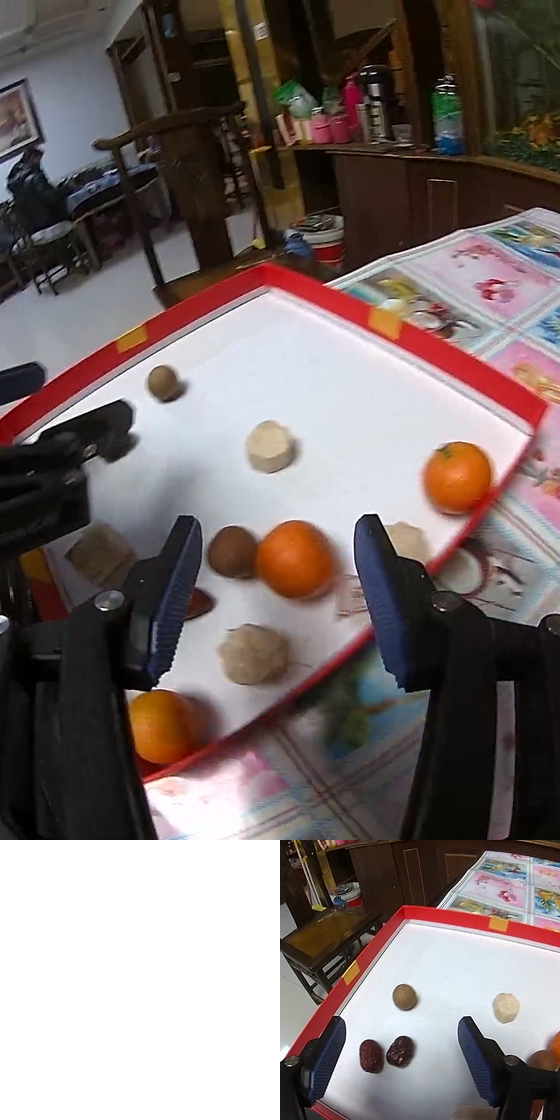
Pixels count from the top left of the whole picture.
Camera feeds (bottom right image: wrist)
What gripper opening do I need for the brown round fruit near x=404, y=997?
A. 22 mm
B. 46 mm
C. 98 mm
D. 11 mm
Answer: A. 22 mm
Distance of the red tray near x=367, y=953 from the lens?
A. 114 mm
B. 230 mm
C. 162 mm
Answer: B. 230 mm
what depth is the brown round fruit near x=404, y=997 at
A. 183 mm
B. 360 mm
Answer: A. 183 mm
